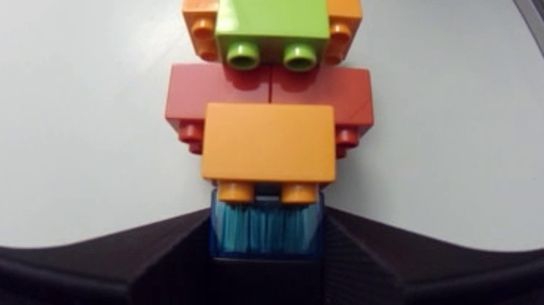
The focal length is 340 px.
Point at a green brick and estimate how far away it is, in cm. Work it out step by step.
Location: (270, 15)
Opposite edges: (215, 23), (328, 23)
Span in the image = 328 − 215 = 113 px
Real span ≈ 3.4 cm
Depth = focal length × real span / span in the image = 340 × 3.4 / 113 = 10.2 cm
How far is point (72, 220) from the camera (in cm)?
13.1
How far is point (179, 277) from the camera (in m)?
0.06
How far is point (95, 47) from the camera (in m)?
0.16
